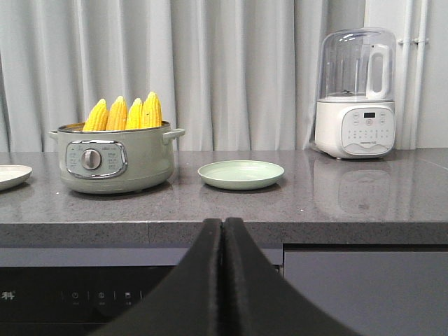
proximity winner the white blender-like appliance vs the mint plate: The mint plate.
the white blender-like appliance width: 22.1 cm.
